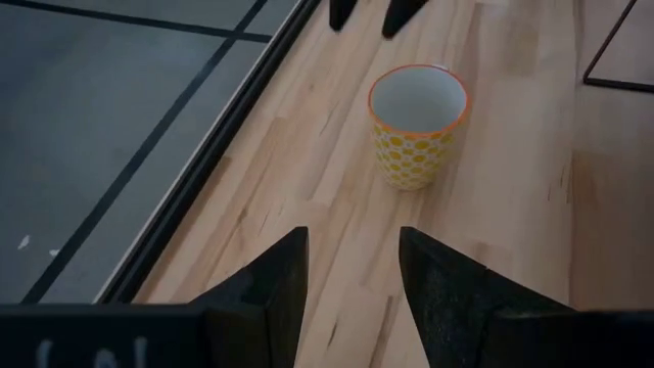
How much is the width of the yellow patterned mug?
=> approx. 0.075 meters
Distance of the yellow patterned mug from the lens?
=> approx. 0.323 meters
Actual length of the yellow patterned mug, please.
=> approx. 0.115 meters
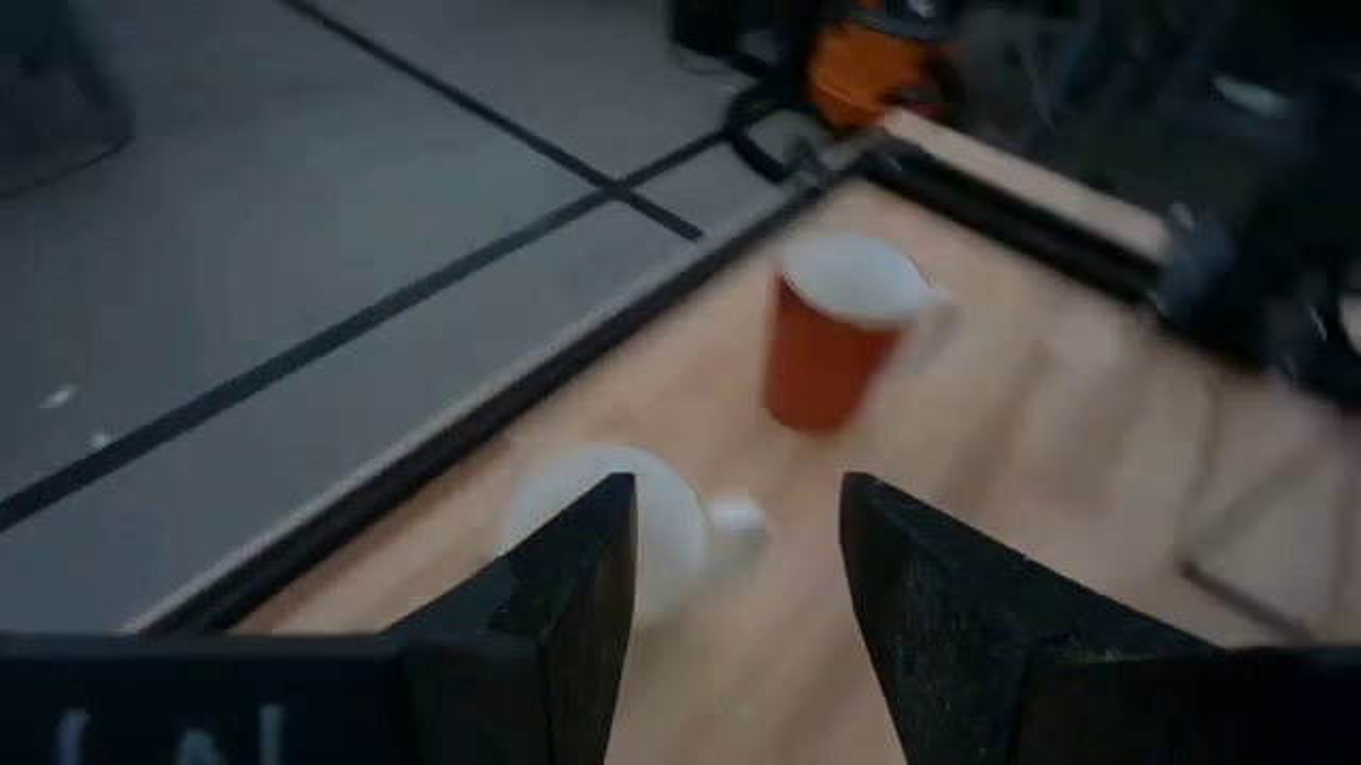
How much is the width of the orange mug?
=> approx. 0.093 meters
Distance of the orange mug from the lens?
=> approx. 0.420 meters
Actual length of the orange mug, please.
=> approx. 0.137 meters
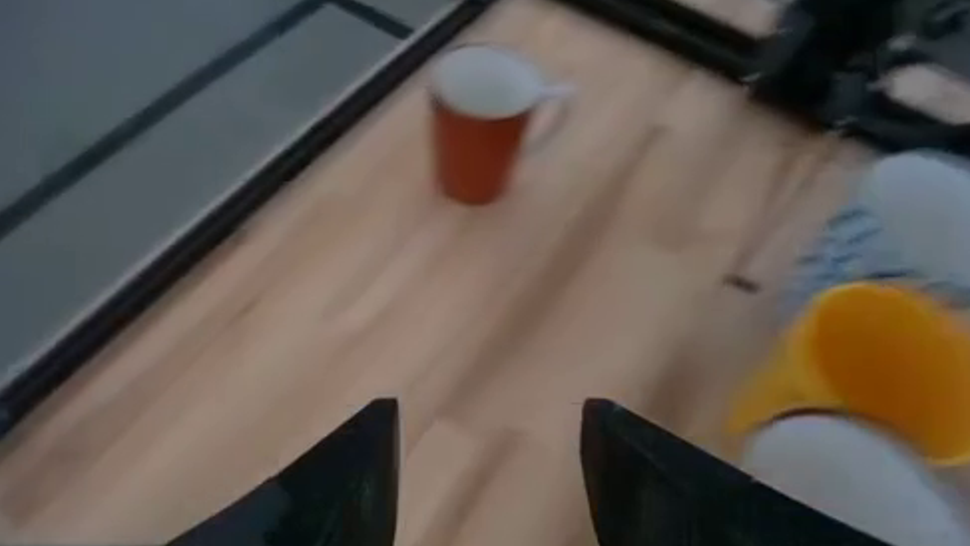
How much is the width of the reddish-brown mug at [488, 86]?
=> approx. 0.094 meters
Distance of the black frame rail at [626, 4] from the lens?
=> approx. 0.781 meters
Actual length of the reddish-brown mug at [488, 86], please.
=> approx. 0.135 meters
